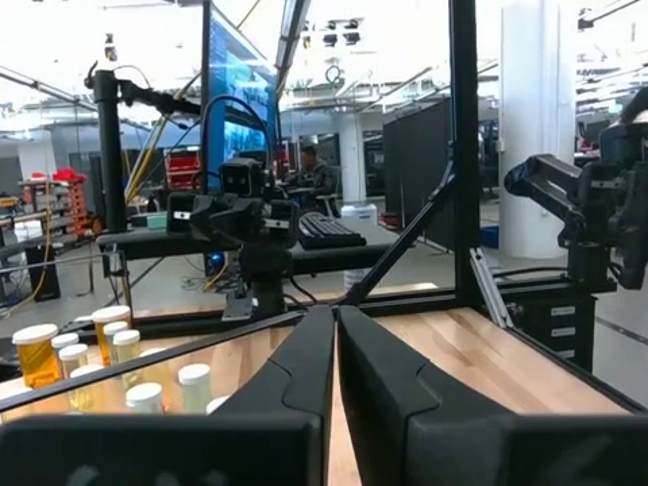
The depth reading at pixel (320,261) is 2.5 ft.
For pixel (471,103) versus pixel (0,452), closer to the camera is pixel (0,452).
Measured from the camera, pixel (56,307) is 9.2 ft away.
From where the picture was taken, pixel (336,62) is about 13.7 ft away.
